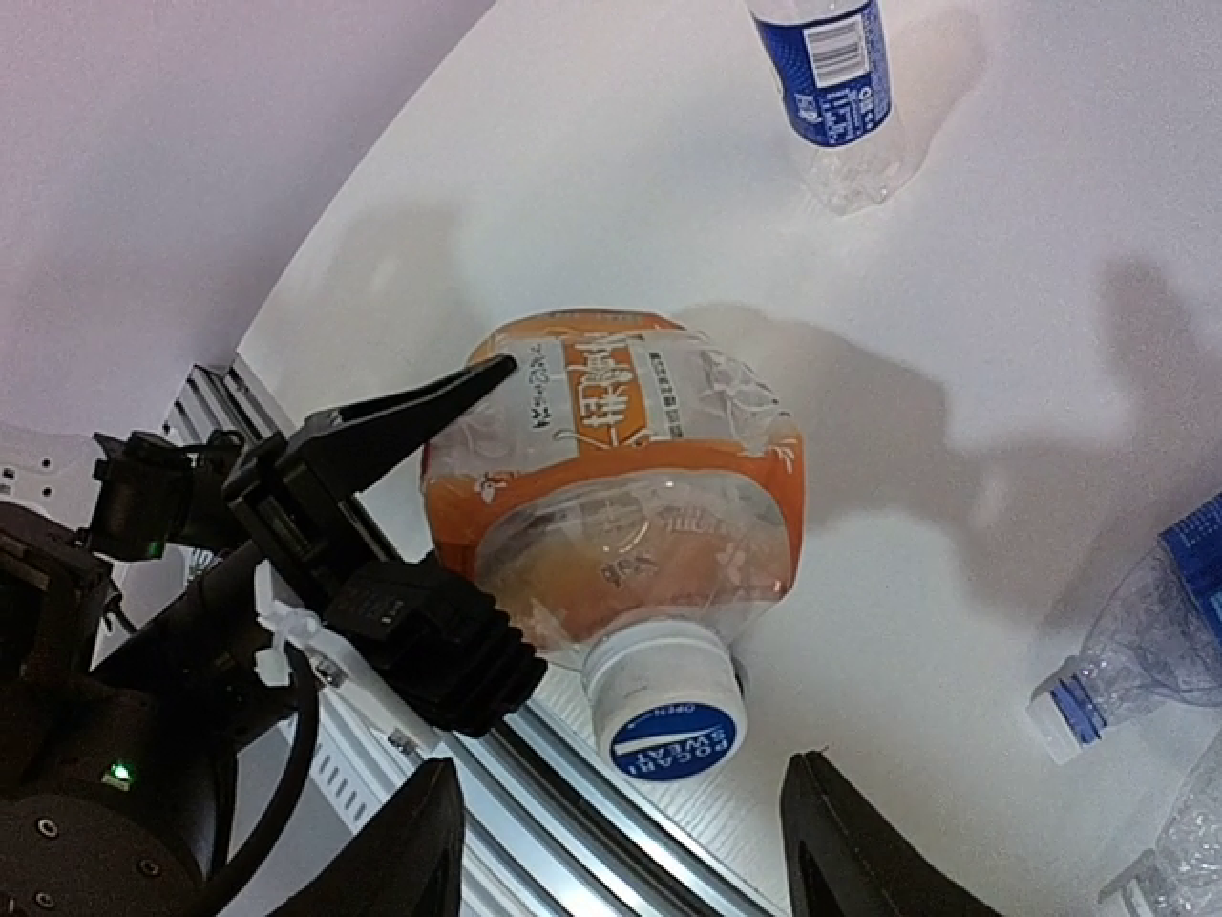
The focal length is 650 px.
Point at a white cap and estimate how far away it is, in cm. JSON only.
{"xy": [659, 682], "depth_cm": 13.0}
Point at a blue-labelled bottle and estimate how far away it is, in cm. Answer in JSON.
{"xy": [825, 46], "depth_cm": 21.8}
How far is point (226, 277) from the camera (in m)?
0.563
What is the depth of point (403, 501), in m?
0.418
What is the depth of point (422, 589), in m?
0.123
